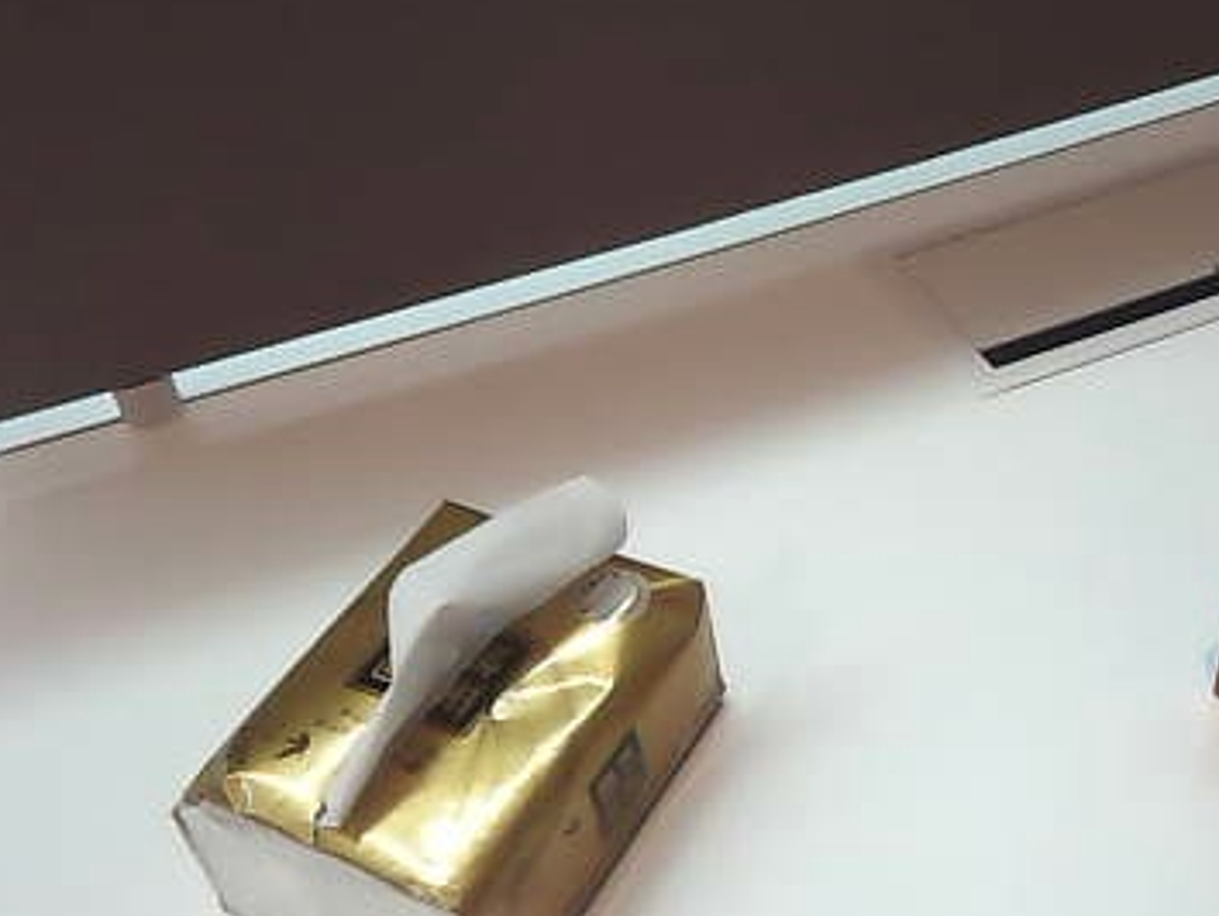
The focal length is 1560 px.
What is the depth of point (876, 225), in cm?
72.0
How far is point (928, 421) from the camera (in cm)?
61.9
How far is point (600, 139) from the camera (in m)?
0.636
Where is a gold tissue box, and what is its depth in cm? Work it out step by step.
Position in the image: (511, 797)
Edges: (312, 648), (620, 850)
Apparent size = √((620 - 312)² + (850 - 648)²) = 368 px
True size ≈ 10.7 cm
Depth = focal length · true size / apparent size = 1560 · 10.7 / 368 = 45.4 cm
